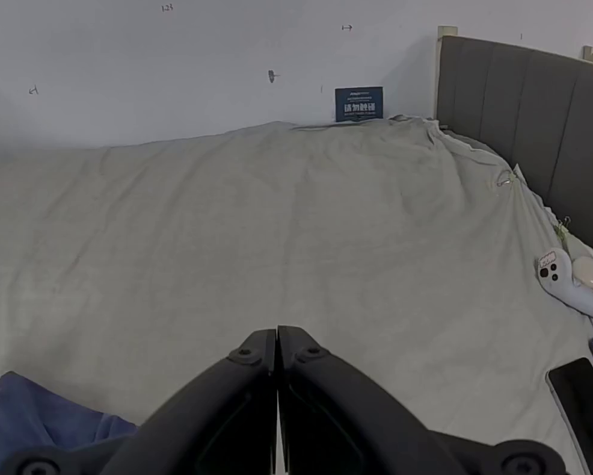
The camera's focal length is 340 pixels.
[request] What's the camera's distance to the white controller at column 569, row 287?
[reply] approx. 38.7 centimeters
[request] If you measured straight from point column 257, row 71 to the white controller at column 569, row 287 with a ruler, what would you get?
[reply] approx. 107.5 centimeters
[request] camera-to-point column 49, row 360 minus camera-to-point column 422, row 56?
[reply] approx. -68.5 centimeters
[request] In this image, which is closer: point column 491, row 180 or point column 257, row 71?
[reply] point column 491, row 180
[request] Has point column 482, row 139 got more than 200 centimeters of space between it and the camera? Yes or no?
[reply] no
